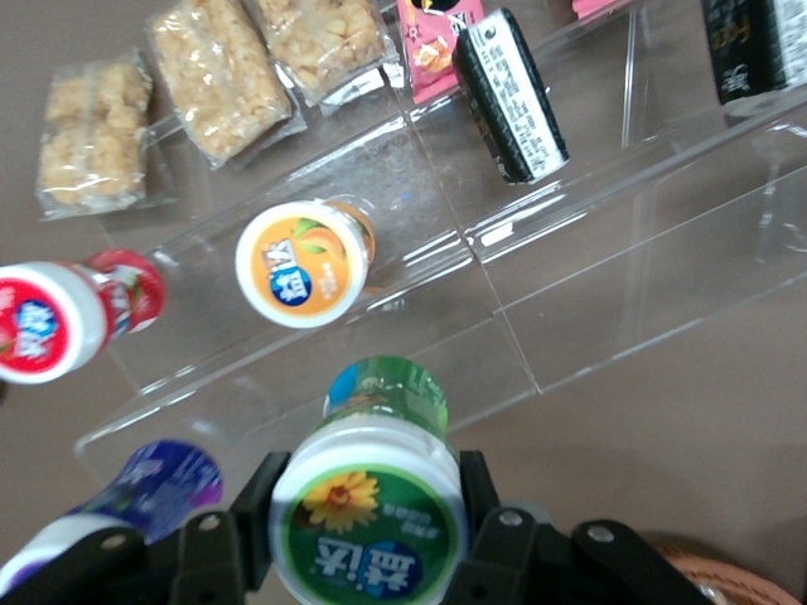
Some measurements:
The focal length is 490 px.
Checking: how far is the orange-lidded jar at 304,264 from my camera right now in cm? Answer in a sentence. I'd estimate 20.7 centimeters.
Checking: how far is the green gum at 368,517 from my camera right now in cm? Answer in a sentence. I'd estimate 12.4 centimeters.
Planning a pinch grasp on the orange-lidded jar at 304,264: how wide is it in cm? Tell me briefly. Around 5.8 centimeters across.
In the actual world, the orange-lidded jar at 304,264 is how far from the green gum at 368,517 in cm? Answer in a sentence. I get 11.5 centimeters.
